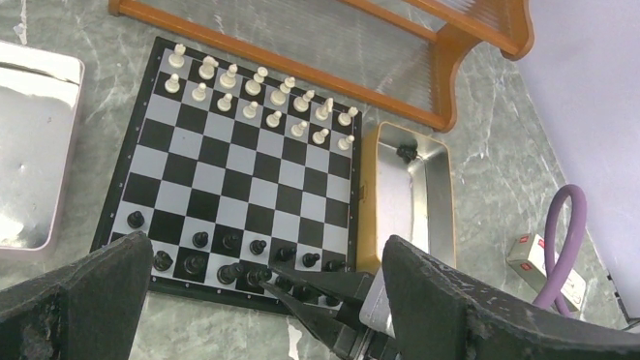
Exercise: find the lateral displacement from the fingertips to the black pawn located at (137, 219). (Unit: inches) Left: 5.2 in
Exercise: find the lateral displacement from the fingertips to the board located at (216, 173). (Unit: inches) Left: 2.7 in
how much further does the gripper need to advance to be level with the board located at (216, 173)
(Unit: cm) 21.8 cm
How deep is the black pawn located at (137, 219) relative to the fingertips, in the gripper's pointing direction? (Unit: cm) 14.5 cm
